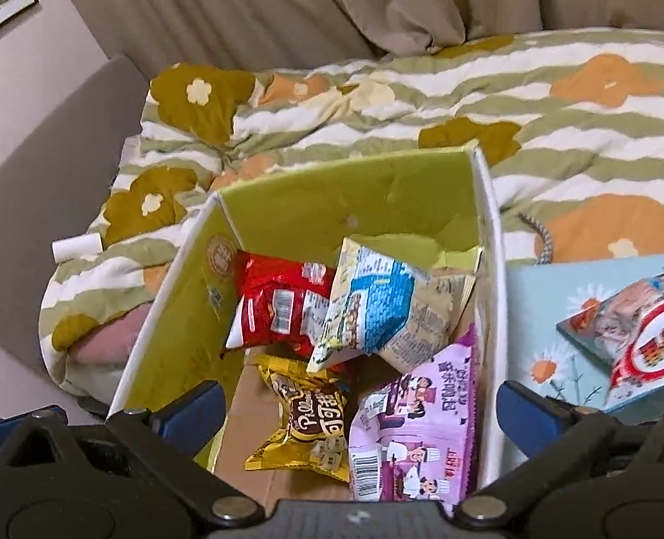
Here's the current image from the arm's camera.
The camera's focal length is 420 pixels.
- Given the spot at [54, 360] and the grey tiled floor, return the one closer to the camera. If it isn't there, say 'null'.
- null
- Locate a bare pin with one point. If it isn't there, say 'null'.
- null
